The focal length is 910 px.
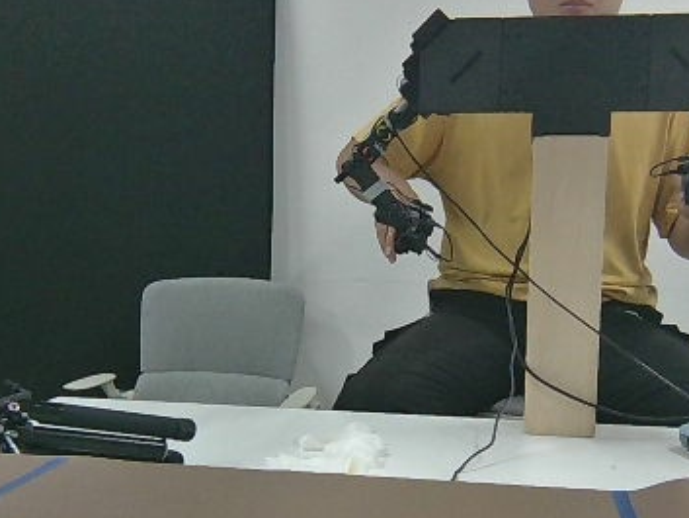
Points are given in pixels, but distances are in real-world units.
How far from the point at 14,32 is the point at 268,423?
67.35 inches

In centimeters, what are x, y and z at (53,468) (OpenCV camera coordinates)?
(-20.8, 14.9, 64.5)

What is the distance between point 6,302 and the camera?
2542mm

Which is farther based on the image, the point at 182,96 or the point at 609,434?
the point at 182,96

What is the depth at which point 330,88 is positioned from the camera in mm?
2516

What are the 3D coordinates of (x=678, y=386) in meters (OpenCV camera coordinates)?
(0.511, 0.194, 1.364)

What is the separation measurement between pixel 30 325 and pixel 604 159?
6.031 feet

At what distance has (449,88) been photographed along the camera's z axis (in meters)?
1.212

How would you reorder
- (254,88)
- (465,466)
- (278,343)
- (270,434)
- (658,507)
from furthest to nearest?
(254,88) → (278,343) → (270,434) → (465,466) → (658,507)

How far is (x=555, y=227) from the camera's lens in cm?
119.4

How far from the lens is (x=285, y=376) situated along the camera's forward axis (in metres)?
2.303

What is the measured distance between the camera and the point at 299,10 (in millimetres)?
2516

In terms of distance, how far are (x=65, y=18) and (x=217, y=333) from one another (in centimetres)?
94.8

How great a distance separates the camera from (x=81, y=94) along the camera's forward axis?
2.510 m

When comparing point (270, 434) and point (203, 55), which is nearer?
point (270, 434)

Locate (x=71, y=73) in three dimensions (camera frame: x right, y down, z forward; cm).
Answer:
(-73.3, -49.5, 251.3)

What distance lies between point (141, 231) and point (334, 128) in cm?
59.6

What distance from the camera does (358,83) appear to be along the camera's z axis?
2.506 meters

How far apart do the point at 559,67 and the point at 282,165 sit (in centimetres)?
143.4

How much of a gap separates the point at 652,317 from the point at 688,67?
1.974 ft

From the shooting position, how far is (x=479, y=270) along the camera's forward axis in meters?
1.632

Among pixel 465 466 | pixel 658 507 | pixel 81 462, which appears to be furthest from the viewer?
pixel 465 466
